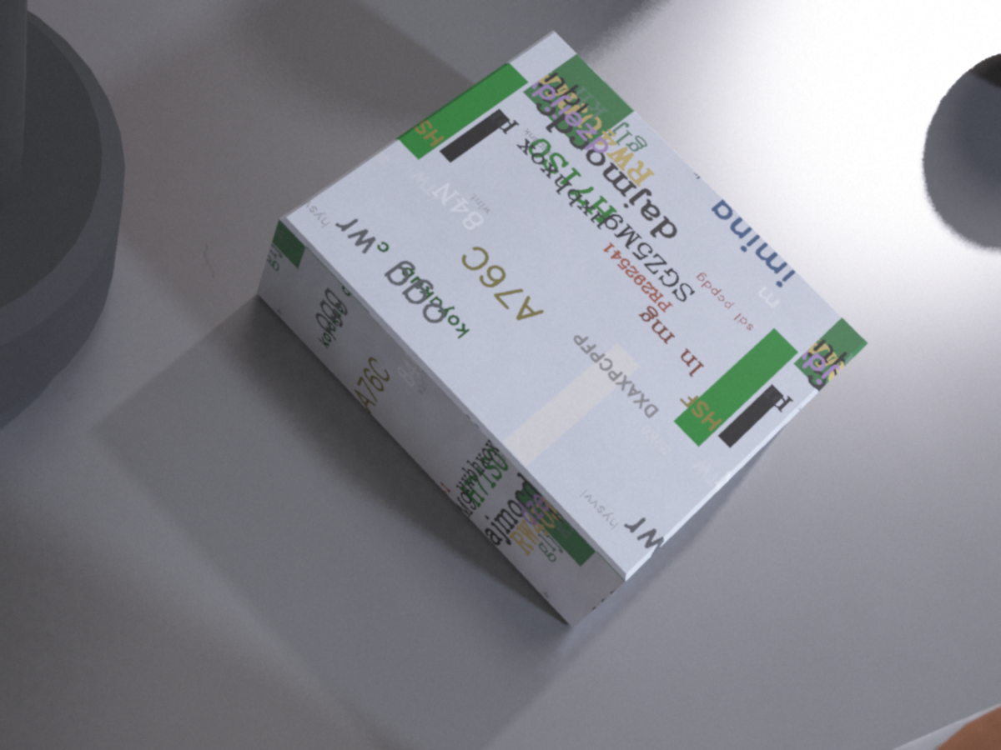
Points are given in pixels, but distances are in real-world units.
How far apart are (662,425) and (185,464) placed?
0.281 feet

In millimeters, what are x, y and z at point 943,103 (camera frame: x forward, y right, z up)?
(373, 105, 64)

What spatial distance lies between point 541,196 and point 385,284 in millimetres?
37

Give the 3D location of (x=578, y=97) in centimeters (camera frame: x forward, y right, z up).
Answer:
(30.5, 1.5, 5.4)

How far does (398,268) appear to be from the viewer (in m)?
0.277

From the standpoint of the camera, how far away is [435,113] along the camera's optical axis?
0.294 metres

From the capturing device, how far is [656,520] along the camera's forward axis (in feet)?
0.887

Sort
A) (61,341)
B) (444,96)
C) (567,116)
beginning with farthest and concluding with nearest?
1. (444,96)
2. (567,116)
3. (61,341)

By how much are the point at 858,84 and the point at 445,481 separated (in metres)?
0.150

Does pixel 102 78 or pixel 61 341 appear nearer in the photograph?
pixel 61 341

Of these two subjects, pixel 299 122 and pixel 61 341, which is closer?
pixel 61 341

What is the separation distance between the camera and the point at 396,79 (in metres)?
0.331

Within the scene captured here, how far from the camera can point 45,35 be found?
271 mm

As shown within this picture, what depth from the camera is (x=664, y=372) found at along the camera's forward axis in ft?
0.931

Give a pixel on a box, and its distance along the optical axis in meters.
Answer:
[555,319], 0.282 meters

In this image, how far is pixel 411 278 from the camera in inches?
10.91

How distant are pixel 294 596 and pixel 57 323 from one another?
2.47 inches

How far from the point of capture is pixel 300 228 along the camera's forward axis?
275mm
